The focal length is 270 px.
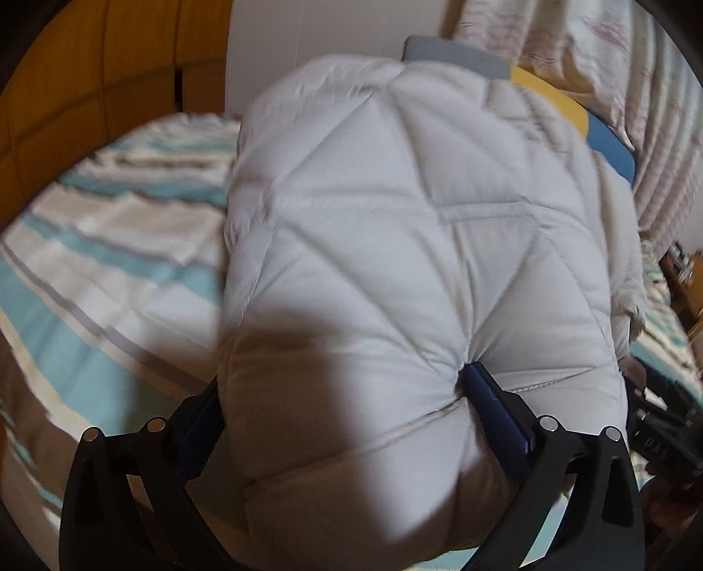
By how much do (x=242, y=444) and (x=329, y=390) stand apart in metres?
0.03

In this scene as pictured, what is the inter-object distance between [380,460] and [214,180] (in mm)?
297

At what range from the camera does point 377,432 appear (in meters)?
0.07

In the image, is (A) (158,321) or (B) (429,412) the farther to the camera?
(A) (158,321)

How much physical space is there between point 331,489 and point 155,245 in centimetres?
21.2

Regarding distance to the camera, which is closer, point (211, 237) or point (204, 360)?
point (204, 360)

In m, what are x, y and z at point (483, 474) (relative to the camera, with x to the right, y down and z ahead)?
(0.045, 0.061, 0.070)

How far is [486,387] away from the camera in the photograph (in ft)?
0.29

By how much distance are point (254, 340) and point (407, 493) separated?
0.07 meters

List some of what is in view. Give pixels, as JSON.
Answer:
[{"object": "striped bed", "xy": [110, 272]}, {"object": "pale grey quilted puffer jacket", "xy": [396, 246]}]

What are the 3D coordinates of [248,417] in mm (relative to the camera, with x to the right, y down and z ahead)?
(-32, 38, 75)

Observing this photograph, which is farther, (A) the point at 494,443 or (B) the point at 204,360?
(B) the point at 204,360

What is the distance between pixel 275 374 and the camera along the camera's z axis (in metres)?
0.08

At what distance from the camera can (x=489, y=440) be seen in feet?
0.26

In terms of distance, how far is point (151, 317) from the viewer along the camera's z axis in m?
0.13

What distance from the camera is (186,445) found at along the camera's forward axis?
60mm

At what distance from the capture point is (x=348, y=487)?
0.06 m

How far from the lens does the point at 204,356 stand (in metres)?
0.13
